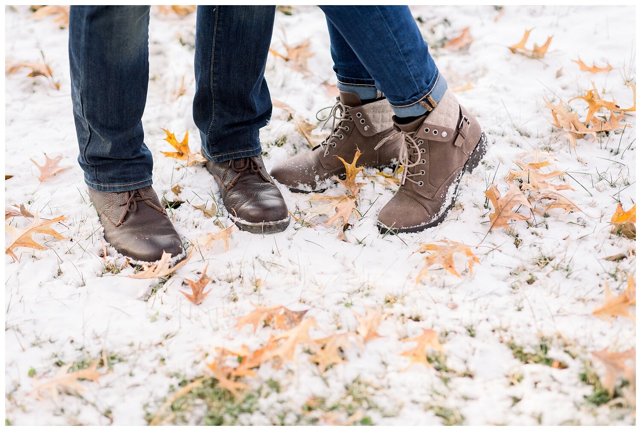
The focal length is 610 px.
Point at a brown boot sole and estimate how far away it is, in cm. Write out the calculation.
Position in the image: (446, 211)
Edges: (396, 233), (487, 141)
Apparent size = √((487 − 396)² + (233 − 141)²) = 129 px
Physical size ≈ 24.6 cm
Depth = focal length × physical size / apparent size = 610 × 24.6 / 129 = 116.3 cm
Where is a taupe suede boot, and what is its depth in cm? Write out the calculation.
Position in the image: (432, 165)
Edges: (398, 232), (461, 106)
Apparent size = √((461 − 398)² + (232 − 106)²) = 141 px
Physical size ≈ 25.4 cm
Depth = focal length × physical size / apparent size = 610 × 25.4 / 141 = 109.9 cm
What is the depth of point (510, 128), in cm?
137.3
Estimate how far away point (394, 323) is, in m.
0.926
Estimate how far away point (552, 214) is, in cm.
112.8
